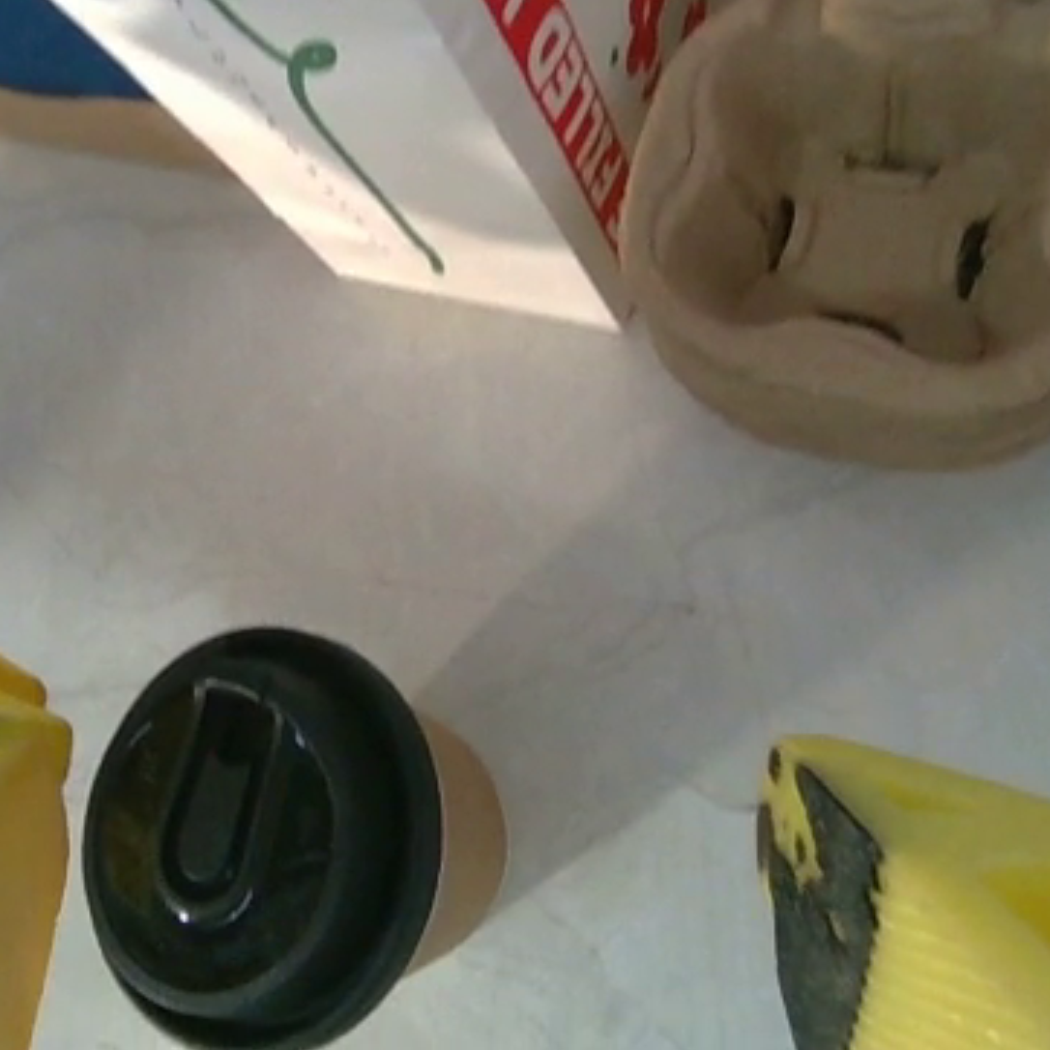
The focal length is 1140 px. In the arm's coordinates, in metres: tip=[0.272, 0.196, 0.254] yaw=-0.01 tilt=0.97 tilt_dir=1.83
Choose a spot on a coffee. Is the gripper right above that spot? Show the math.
Coffee: at (265, 842)
Where the gripper would land: (748, 886)
Offset right in the image ≈ -0.084 m
Offset up in the image ≈ 0.007 m
Image right, in the arm's axes = (cos(yaw), sin(yaw)) = (cos(-0.01), sin(-0.01)) = (1.000, -0.010)
Image up, in the arm's axes = (-sin(yaw), cos(yaw)) = (0.010, 1.000)
Move = offset right × image right + offset up × image up = -0.084 × (1.000, -0.010) + 0.007 × (0.010, 1.000) = (-0.084, 0.008) m
Goal = tip + move = (0.272, 0.196) + (-0.084, 0.008) = (0.188, 0.204) m
Length of the move = √((-0.084)² + 0.008²) = 0.084 m
Lined up (within 0.02 m)? 0.084 ≥ 0.02, so no
